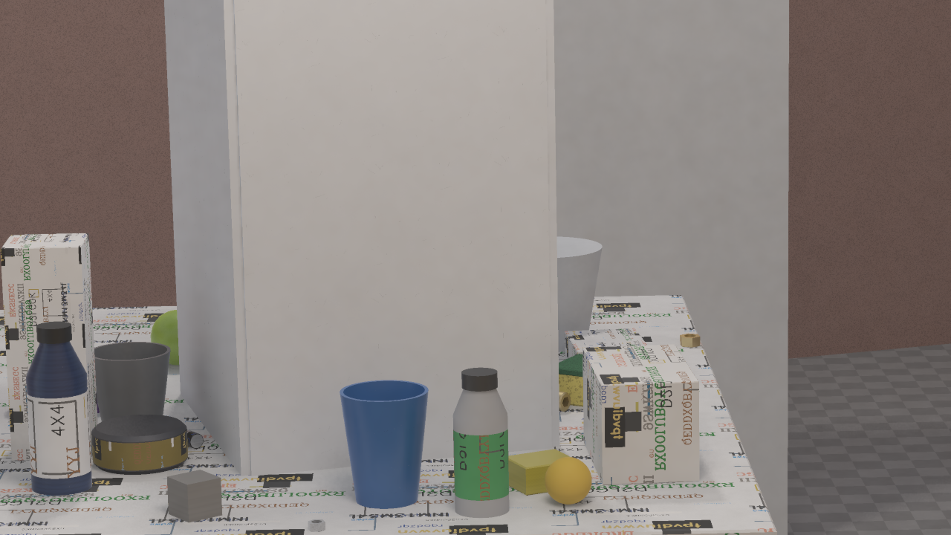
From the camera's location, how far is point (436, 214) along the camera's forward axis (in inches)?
98.49

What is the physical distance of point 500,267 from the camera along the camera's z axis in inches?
99.49

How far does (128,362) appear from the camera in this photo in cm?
261.1

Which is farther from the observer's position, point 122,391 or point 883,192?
point 883,192

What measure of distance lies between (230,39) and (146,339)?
681mm

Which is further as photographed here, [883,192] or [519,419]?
[883,192]

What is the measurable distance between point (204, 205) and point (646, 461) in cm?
47.1

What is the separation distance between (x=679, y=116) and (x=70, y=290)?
2.148m

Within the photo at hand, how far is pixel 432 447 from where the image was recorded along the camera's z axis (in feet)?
8.340

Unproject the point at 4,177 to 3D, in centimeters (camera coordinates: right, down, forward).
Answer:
(-90.4, -17.2, 545.2)

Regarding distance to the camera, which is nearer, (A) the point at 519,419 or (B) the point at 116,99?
(A) the point at 519,419

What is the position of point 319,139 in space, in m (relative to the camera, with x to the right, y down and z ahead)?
(-0.135, -0.111, 2.460)

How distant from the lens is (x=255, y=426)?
249.4 centimetres

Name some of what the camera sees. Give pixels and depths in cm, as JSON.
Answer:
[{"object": "box", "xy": [640, 414], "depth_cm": 244.0}, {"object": "bottle", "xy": [481, 446], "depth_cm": 235.0}]

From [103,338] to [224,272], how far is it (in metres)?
0.564

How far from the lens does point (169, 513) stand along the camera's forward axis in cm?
238.9

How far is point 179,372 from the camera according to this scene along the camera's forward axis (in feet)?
9.462

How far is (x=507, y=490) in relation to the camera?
237.4 cm
